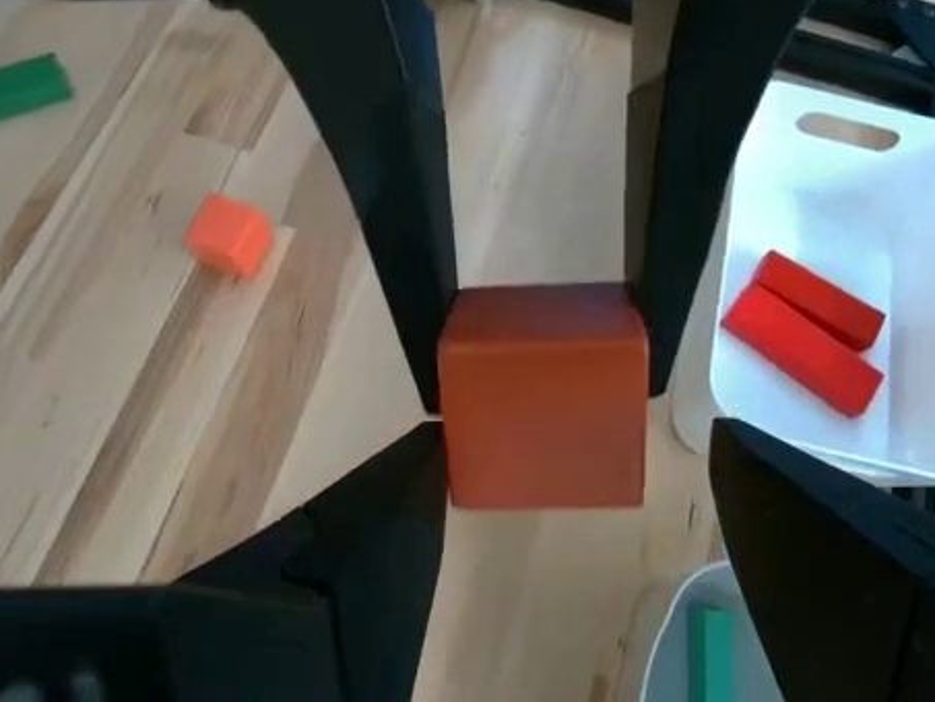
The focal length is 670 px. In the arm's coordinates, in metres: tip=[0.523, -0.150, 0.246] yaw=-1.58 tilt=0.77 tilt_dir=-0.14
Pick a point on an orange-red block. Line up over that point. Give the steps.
Orange-red block: pixel (541, 347)
Where the gripper would land: (590, 444)
Offset right in the picture ≈ -0.010 m
Offset up in the picture ≈ 0.012 m
Picture right, in the arm's axes = (cos(yaw), sin(yaw)) = (cos(-1.58), sin(-1.58)) = (-0.009, -1.000)
Picture up, in the arm's axes = (-sin(yaw), cos(yaw)) = (1.000, -0.009)
Move = offset right × picture right + offset up × picture up = -0.010 × (-0.009, -1.000) + 0.012 × (1.000, -0.009) = (0.012, 0.010) m
Target = tip + move = (0.523, -0.150) + (0.012, 0.010) = (0.535, -0.140) m
Length of the move = √(0.012² + 0.010²) = 0.016 m
Lined up before moving (within 0.02 m)? 0.016 < 0.02, so yes
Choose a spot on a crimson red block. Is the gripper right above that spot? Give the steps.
Crimson red block: pixel (812, 358)
Where the gripper would land: (590, 444)
Offset right in the picture ≈ 0.182 m
Offset up in the picture ≈ 0.110 m
Picture right, in the arm's axes = (cos(yaw), sin(yaw)) = (cos(-1.58), sin(-1.58)) = (-0.009, -1.000)
Picture up, in the arm's axes = (-sin(yaw), cos(yaw)) = (1.000, -0.009)
Move = offset right × picture right + offset up × picture up = 0.182 × (-0.009, -1.000) + 0.110 × (1.000, -0.009) = (0.108, -0.183) m
Target = tip + move = (0.523, -0.150) + (0.108, -0.183) = (0.631, -0.333) m
Length of the move = √(0.108² + (-0.183)²) = 0.212 m
Lined up (within 0.02 m)? 0.212 ≥ 0.02, so no
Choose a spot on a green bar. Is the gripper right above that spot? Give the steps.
Green bar: pixel (9, 91)
Where the gripper would land: (590, 444)
Offset right in the picture ≈ -0.284 m
Offset up in the picture ≈ 0.251 m
Picture right, in the arm's axes = (cos(yaw), sin(yaw)) = (cos(-1.58), sin(-1.58)) = (-0.009, -1.000)
Picture up, in the arm's axes = (-sin(yaw), cos(yaw)) = (1.000, -0.009)
Move = offset right × picture right + offset up × picture up = -0.284 × (-0.009, -1.000) + 0.251 × (1.000, -0.009) = (0.254, 0.282) m
Target = tip + move = (0.523, -0.150) + (0.254, 0.282) = (0.777, 0.132) m
Length of the move = √(0.254² + 0.282²) = 0.380 m
Lined up (within 0.02 m)? 0.380 ≥ 0.02, so no
